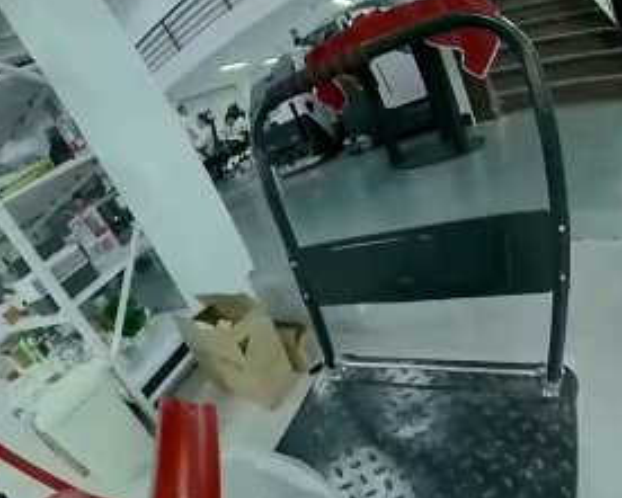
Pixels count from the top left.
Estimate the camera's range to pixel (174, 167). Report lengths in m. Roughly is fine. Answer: Somewhere near 1.16 metres.
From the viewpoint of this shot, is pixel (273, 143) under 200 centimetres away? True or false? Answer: False
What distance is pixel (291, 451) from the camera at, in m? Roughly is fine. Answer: The camera is 0.66 metres from pixel (291, 451).
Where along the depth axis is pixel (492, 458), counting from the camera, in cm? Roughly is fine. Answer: Estimated at 53 centimetres.
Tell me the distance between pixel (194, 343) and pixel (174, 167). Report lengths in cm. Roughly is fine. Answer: 64 centimetres
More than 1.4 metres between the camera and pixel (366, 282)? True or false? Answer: False
